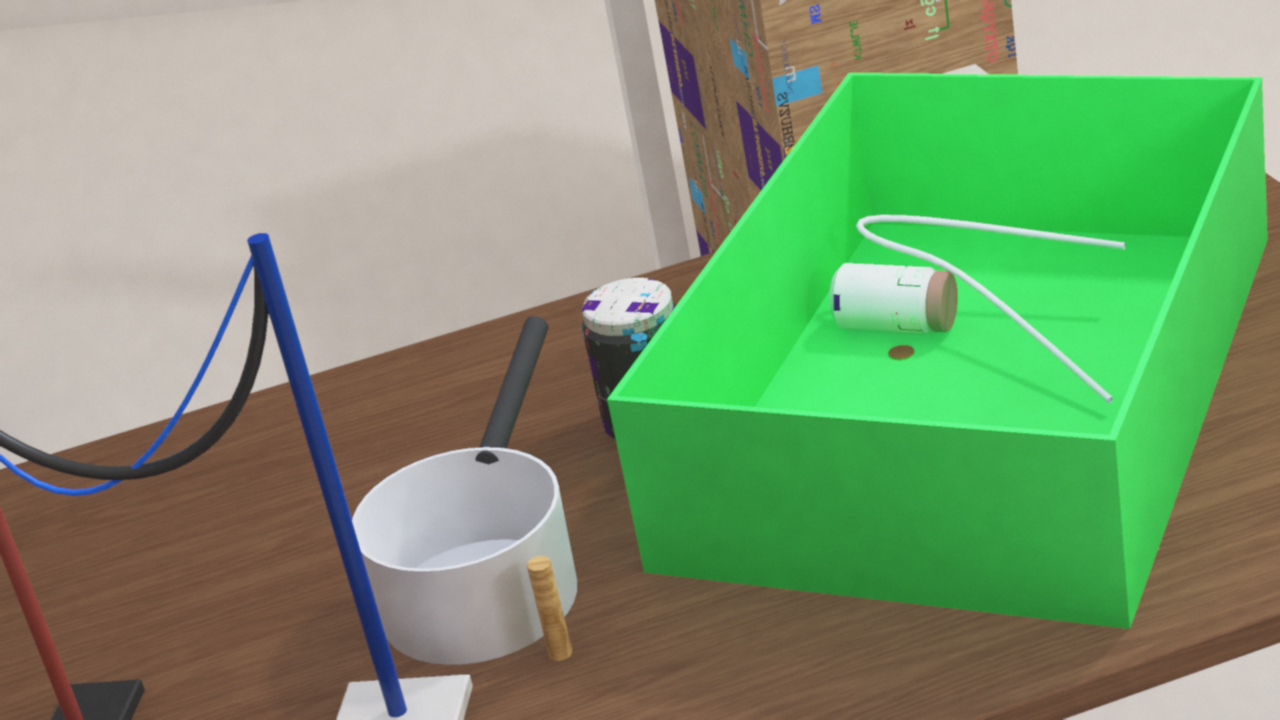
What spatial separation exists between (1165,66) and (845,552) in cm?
266.3

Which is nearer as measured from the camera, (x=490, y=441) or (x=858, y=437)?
(x=858, y=437)

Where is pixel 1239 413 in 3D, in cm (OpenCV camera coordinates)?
(50.7, 4.5, 185.5)

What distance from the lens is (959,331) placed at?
6.700 feet

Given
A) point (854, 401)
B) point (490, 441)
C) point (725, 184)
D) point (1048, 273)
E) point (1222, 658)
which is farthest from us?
point (725, 184)

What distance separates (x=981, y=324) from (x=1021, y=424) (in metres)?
0.178

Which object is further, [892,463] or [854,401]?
[854,401]

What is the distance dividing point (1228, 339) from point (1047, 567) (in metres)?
0.407

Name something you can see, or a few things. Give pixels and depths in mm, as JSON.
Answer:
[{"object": "cylinder", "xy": [549, 608], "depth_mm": 1699}]

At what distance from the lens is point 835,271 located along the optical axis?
2.162 metres

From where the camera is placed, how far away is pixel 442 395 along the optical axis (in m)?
2.112

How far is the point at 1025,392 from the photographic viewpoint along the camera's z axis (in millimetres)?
1934

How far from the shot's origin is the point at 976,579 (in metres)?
1.672

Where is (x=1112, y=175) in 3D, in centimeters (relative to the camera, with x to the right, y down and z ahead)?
(45.5, -17.8, 211.6)

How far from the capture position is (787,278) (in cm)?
204.4

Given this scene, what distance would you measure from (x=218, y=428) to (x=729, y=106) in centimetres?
182.7

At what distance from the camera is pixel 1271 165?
12.252 ft

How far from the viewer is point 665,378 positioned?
1.807 metres
